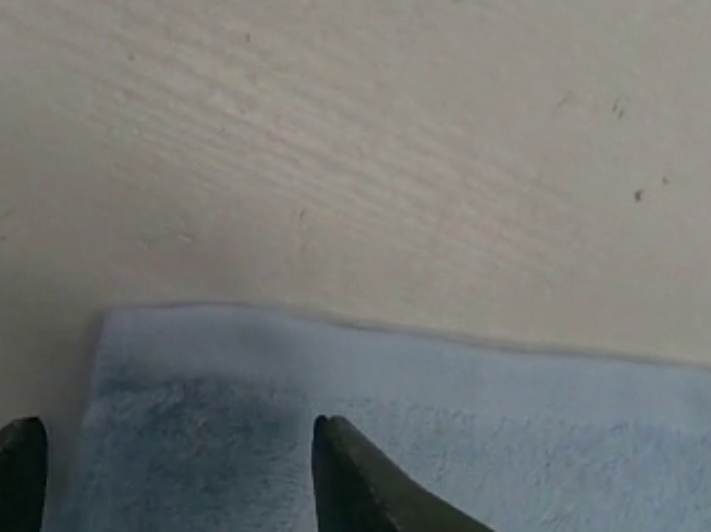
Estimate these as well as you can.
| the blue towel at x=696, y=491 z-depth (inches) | 7 |
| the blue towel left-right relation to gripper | right |
